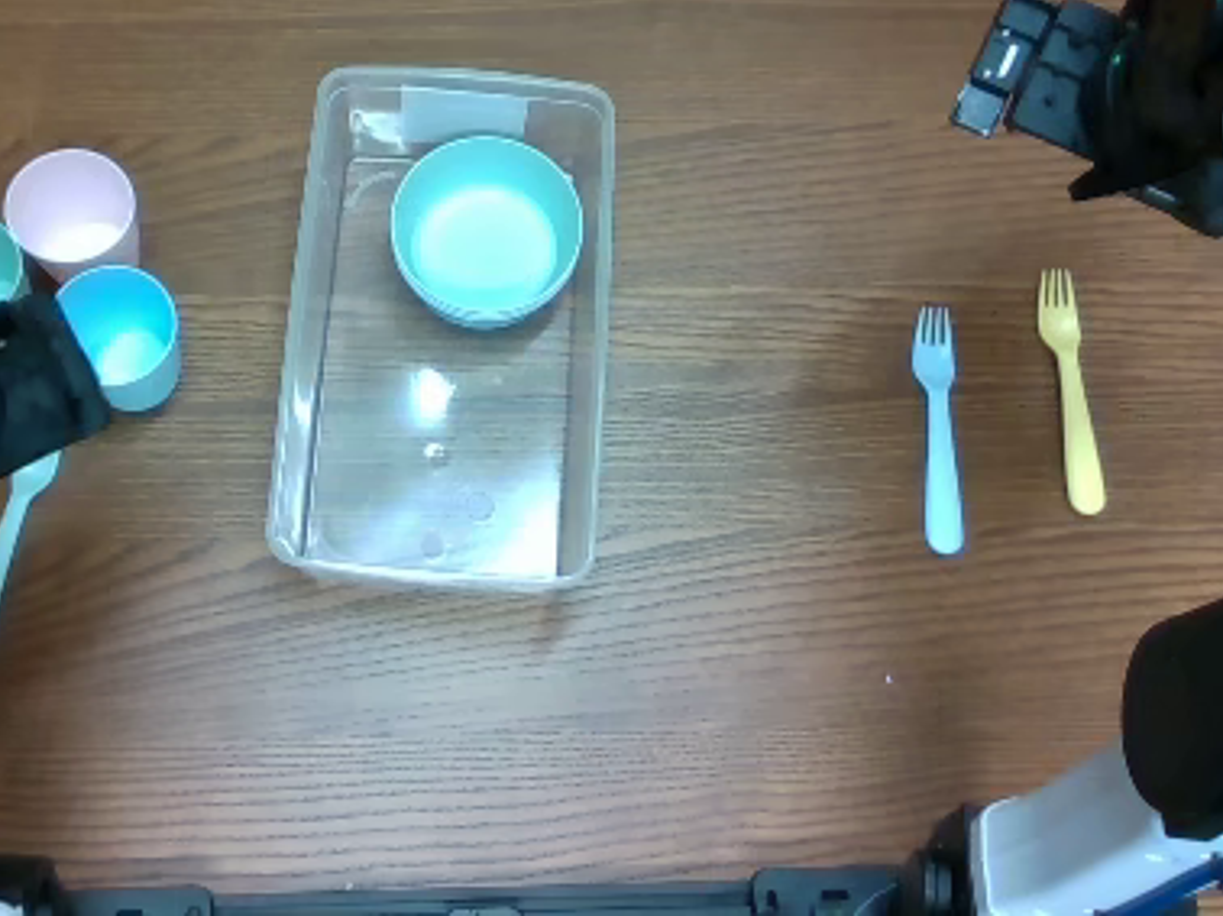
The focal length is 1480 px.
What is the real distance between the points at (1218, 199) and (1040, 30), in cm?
11.1
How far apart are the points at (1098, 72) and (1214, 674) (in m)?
0.30
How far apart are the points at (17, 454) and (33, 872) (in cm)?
21.0
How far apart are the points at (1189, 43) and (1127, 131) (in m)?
0.11
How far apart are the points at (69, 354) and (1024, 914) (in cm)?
48.3
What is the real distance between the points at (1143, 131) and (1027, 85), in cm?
6.4
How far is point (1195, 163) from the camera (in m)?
0.67
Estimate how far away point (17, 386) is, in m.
0.63
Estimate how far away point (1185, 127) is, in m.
0.60
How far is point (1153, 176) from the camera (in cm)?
67.3
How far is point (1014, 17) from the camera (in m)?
0.70
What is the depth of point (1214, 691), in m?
0.46
